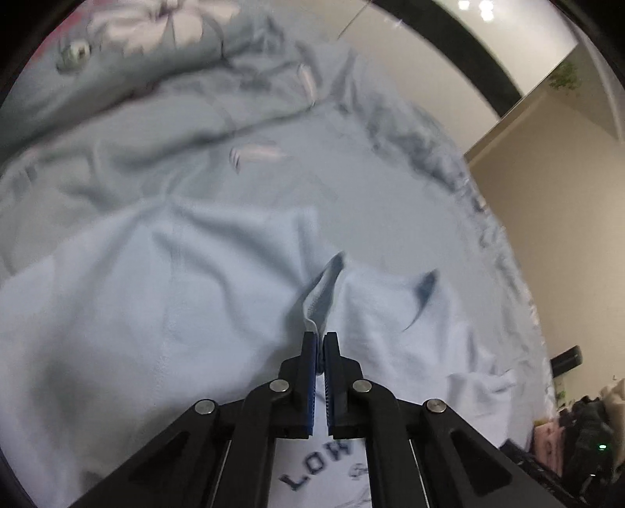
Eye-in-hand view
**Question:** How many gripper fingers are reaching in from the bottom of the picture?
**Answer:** Two

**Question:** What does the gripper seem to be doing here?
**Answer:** It seems to be handling a light-coloured garment on a bed, perhaps to fold it.

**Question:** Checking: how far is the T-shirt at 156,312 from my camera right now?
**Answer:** 10.6 centimeters

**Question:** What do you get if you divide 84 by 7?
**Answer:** Dividing 84 by 7 gives 12.

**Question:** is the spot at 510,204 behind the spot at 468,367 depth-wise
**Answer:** Yes

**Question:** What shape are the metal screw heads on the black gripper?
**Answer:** Round

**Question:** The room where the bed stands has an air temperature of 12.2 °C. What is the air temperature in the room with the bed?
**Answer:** 12.2 °C

